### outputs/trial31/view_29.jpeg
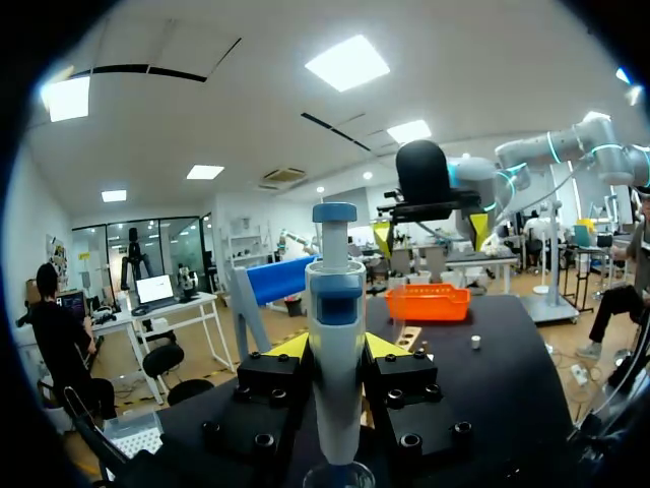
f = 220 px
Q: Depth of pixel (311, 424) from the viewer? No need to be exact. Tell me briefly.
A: 1 foot, roughly.
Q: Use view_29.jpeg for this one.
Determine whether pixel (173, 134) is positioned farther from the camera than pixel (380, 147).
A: no
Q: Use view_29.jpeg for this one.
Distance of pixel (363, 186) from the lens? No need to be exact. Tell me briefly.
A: 19 feet, roughly.
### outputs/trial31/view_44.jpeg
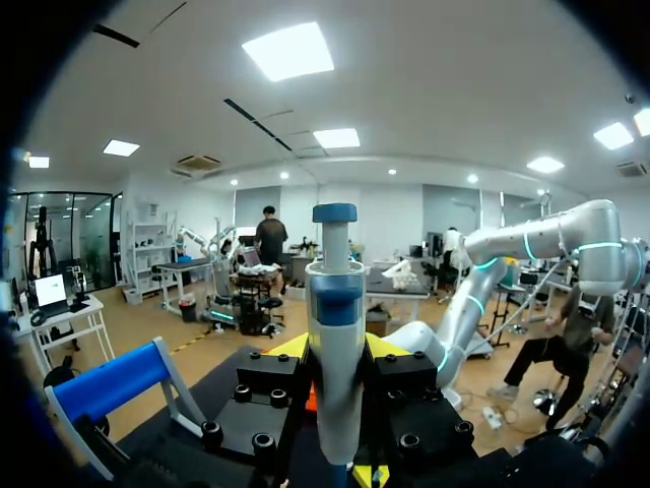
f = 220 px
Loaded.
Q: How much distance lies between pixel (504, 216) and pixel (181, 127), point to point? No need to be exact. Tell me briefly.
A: Looks like 24 feet.
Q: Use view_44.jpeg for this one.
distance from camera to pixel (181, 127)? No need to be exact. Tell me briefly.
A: Roughly 6 feet from the viewpoint.
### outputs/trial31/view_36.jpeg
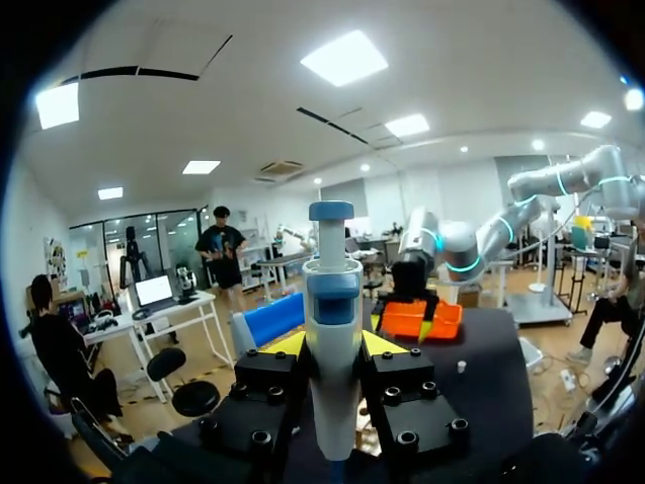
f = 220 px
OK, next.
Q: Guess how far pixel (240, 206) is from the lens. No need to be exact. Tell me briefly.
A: About 16 feet from the camera.
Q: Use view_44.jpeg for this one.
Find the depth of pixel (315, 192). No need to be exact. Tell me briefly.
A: About 17 feet from the camera.
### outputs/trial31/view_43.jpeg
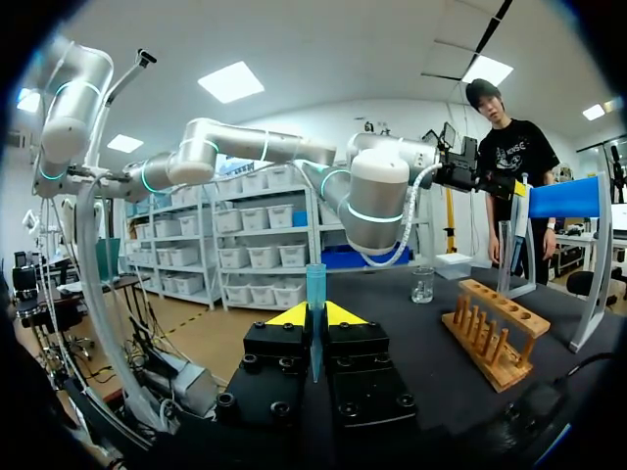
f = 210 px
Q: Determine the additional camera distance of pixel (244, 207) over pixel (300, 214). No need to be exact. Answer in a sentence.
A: That's about 2 feet.
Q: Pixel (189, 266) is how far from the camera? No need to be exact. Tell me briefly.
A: 8 feet or so.
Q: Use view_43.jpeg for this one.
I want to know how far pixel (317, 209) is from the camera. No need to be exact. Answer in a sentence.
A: It's about 7 feet away.
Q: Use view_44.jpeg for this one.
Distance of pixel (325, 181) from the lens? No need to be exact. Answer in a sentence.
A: The camera is 17 feet from pixel (325, 181).
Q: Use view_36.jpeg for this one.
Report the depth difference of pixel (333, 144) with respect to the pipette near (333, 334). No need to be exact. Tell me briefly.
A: 11 feet behind.
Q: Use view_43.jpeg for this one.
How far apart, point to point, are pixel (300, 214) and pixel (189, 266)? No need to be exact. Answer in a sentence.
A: My estimate is 6 feet.
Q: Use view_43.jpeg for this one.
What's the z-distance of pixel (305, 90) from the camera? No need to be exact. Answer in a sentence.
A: I'd estimate 7 feet.
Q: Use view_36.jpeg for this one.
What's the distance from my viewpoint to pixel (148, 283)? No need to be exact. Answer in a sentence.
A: The camera is 5 feet from pixel (148, 283).
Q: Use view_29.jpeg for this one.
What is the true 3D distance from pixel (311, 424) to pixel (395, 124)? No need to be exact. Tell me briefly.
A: Approximately 11 feet.
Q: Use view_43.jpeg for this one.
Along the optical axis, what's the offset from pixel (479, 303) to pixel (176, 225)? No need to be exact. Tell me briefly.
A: About 7 feet.
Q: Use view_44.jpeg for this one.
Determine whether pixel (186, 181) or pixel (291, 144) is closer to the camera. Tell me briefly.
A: pixel (291, 144)
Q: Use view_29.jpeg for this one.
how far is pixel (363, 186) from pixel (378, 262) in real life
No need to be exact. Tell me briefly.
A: Estimated: 12 feet.
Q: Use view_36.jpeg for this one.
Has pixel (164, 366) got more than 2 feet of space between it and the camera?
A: yes
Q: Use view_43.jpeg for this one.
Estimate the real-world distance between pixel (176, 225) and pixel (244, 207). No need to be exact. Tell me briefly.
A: Approximately 4 feet.
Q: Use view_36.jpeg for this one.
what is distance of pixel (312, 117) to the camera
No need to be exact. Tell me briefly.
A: Around 8 feet.
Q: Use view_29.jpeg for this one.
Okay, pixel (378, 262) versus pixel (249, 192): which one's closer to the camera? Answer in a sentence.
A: Pixel (378, 262) is nearer.
